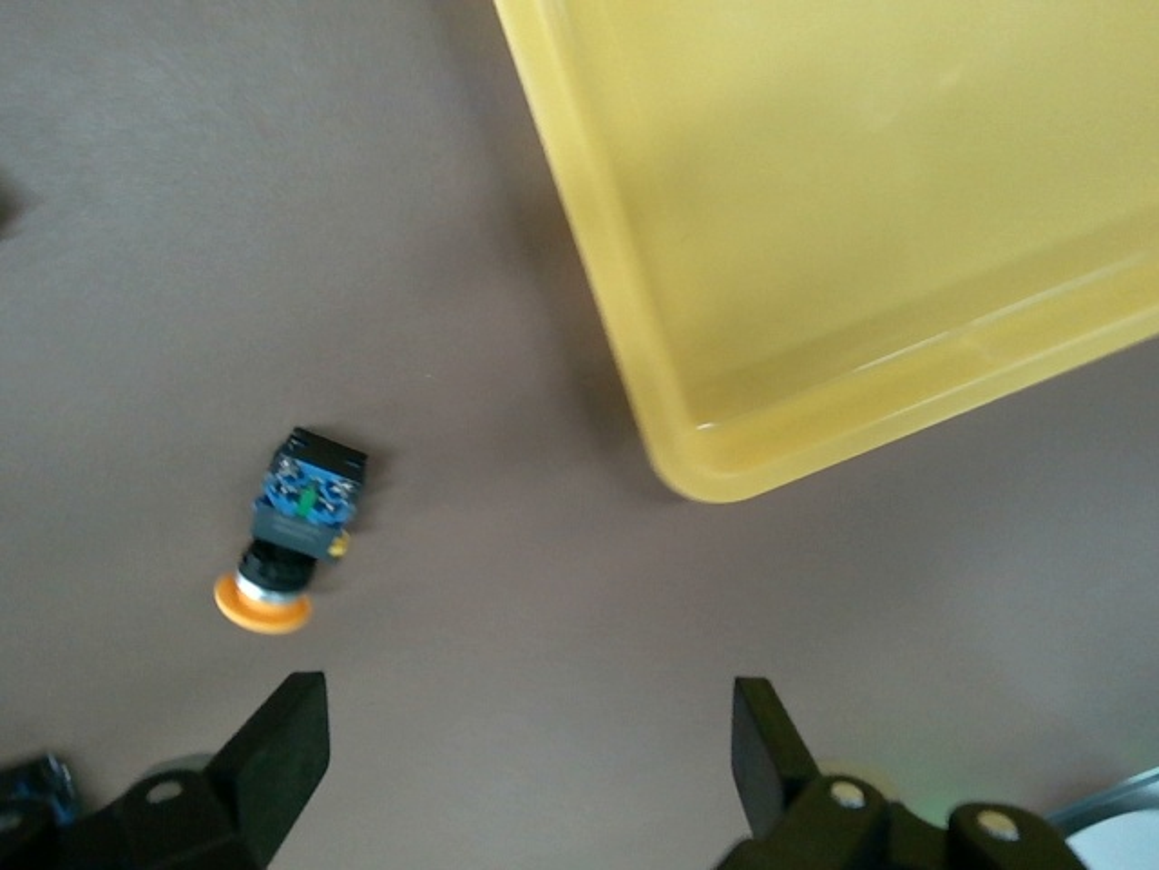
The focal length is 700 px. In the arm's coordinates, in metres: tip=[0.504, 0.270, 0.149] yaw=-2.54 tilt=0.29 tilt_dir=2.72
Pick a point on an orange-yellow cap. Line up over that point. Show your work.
Orange-yellow cap: pixel (267, 617)
Going straight down, the gripper lands at: (501, 452)
Gap right in the picture ≈ -0.097 m
Gap up in the picture ≈ -0.050 m
Picture right, in the arm's axes = (cos(yaw), sin(yaw)) = (cos(-2.54), sin(-2.54)) = (-0.824, -0.566)
Picture up, in the arm's axes = (-sin(yaw), cos(yaw)) = (0.566, -0.824)
Move = gap right × picture right + gap up × picture up = -0.097 × (-0.824, -0.566) + (-0.050) × (0.566, -0.824) = (0.052, 0.096) m
New position = tip + move = (0.504, 0.270) + (0.052, 0.096) = (0.556, 0.366) m
Distance to move = √(0.052² + 0.096²) = 0.109 m
Lined up before moving (within 0.02 m)? 0.109 ≥ 0.02, so no
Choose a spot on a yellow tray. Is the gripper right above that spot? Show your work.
Yellow tray: pixel (859, 218)
Going straight down, the gripper lands at: (501, 452)
Gap right in the picture ≈ 0.156 m
Gap up in the picture ≈ 0.096 m
Picture right, in the arm's axes = (cos(yaw), sin(yaw)) = (cos(-2.54), sin(-2.54)) = (-0.824, -0.566)
Picture up, in the arm's axes = (-sin(yaw), cos(yaw)) = (0.566, -0.824)
Move = gap right × picture right + gap up × picture up = 0.156 × (-0.824, -0.566) + 0.096 × (0.566, -0.824) = (-0.074, -0.167) m
New position = tip + move = (0.504, 0.270) + (-0.074, -0.167) = (0.430, 0.103) m
Distance to move = √((-0.074)² + (-0.167)²) = 0.183 m
Lined up (within 0.02 m)? 0.183 ≥ 0.02, so no
